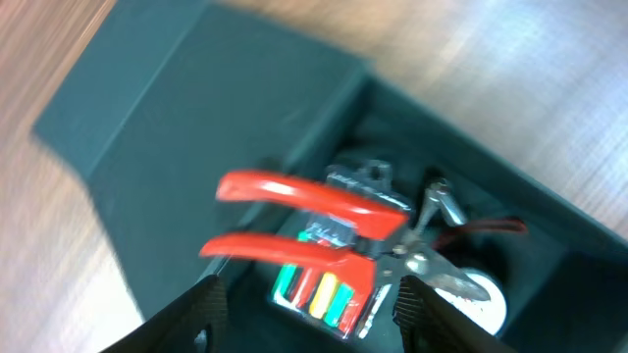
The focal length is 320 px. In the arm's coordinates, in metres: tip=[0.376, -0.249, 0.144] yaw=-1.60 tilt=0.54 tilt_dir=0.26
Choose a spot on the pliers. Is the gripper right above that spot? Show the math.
Pliers: pixel (391, 254)
Going straight down, the gripper lands at: (336, 250)
Offset right in the image ≈ 0.028 m
Offset up in the image ≈ -0.002 m
Image right, in the arm's axes = (cos(yaw), sin(yaw)) = (cos(-1.60), sin(-1.60)) = (-0.029, -1.000)
Image up, in the arm's axes = (-sin(yaw), cos(yaw)) = (1.000, -0.029)
Move = offset right × image right + offset up × image up = 0.028 × (-0.029, -1.000) + (-0.002) × (1.000, -0.029) = (-0.003, -0.028) m
Target = tip + move = (0.376, -0.249) + (-0.003, -0.028) = (0.373, -0.277) m
Length of the move = √((-0.003)² + (-0.028)²) = 0.028 m
Lined up (within 0.02 m)? 0.028 ≥ 0.02, so no
